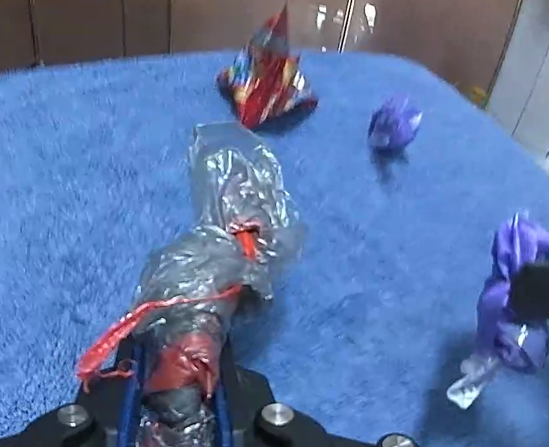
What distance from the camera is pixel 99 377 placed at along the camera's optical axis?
83mm

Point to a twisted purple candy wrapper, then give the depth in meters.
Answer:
(393, 125), 0.285 meters

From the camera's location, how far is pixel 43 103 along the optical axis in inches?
10.37

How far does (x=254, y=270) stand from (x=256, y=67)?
19.3cm

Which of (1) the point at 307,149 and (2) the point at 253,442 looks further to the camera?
(1) the point at 307,149

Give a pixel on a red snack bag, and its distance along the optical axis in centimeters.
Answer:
[266, 76], 26.4 centimeters

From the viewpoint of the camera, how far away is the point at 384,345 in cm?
18.0

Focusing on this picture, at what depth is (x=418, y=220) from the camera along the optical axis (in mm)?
251

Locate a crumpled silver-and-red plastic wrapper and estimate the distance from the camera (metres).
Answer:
[214,265], 0.117 metres

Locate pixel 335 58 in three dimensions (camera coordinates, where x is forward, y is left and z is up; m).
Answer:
(0.425, -0.077, 0.185)

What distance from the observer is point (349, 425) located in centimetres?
14.9

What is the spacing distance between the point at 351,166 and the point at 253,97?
83 millimetres

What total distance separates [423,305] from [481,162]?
0.200m

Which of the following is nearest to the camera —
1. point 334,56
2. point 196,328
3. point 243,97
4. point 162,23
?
point 196,328

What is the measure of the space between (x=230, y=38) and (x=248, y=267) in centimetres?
97.0

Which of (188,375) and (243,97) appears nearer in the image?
(188,375)

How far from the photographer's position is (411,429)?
15.2 cm

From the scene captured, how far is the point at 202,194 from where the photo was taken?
0.484 ft

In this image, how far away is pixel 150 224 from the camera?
0.657 ft

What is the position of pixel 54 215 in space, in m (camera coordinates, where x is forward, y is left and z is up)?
(0.189, 0.116, 0.005)
